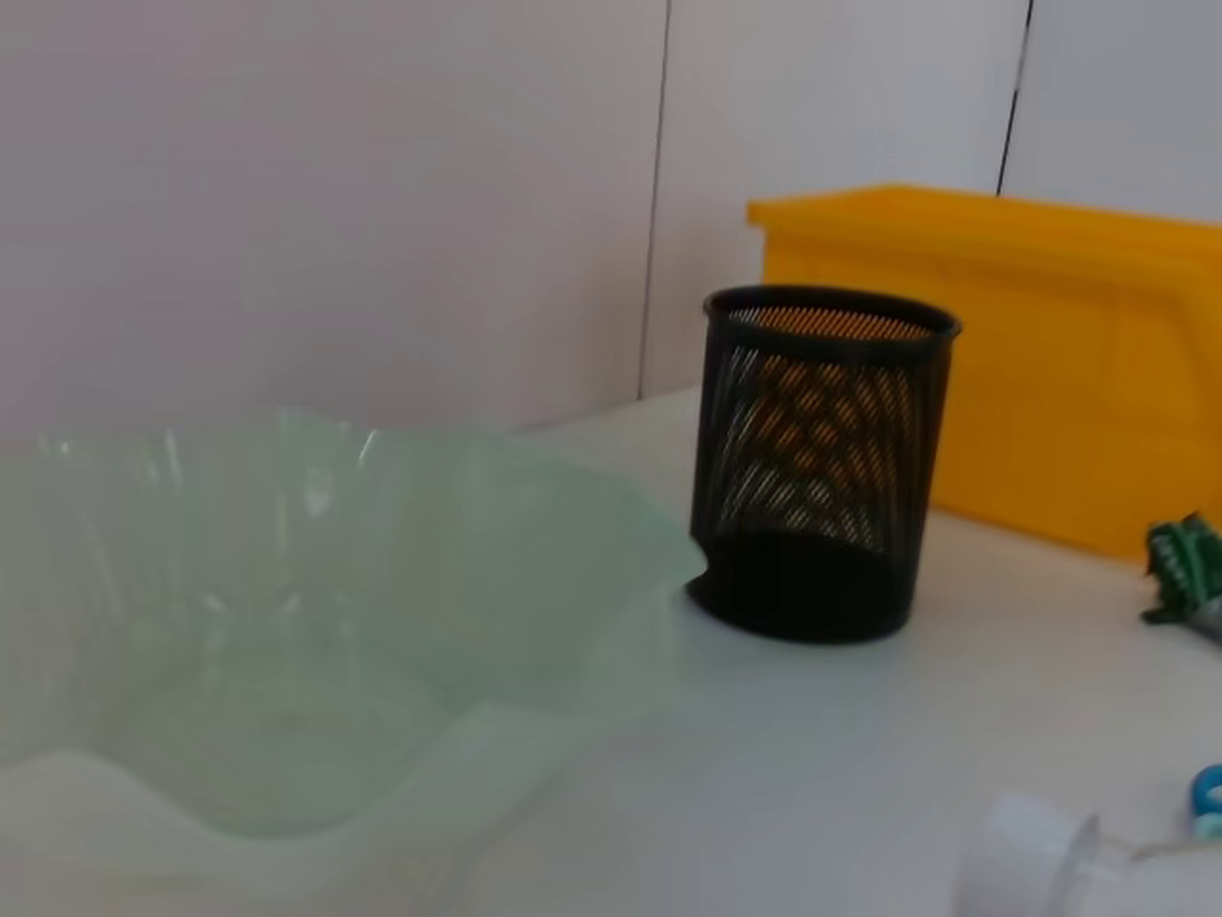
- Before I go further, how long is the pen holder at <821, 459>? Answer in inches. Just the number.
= 5.1
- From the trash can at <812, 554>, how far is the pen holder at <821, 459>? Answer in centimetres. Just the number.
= 3.2
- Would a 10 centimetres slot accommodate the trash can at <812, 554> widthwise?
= yep
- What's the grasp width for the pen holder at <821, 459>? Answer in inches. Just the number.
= 3.0
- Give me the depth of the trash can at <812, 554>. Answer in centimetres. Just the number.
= 37.0
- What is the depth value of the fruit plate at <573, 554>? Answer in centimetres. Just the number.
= 36.3
